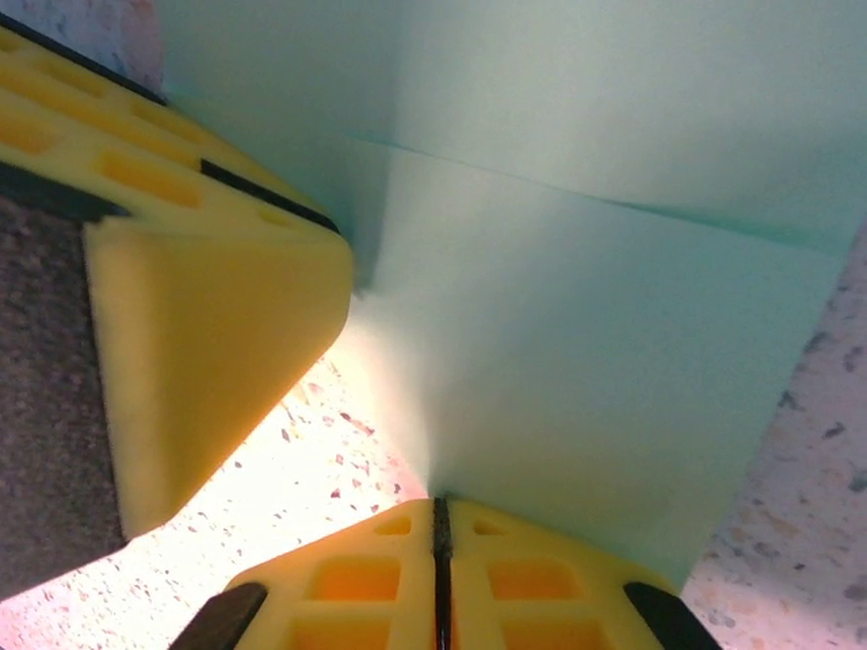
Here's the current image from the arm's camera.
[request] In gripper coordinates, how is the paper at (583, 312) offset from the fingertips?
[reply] 0.7 in right, 1.7 in up and 0.1 in back
